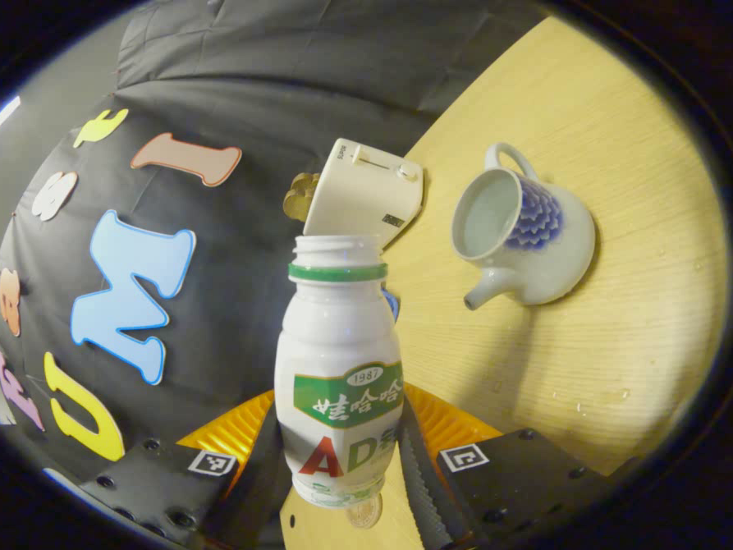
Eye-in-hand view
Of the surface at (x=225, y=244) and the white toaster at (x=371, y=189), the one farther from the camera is the surface at (x=225, y=244).
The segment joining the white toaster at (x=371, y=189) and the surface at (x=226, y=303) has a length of 35.1cm.
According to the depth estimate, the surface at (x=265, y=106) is 56.6cm from the camera.
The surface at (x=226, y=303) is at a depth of 44.4cm.
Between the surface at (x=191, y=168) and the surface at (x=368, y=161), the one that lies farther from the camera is the surface at (x=191, y=168).
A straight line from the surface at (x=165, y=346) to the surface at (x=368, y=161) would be 54.1cm long.
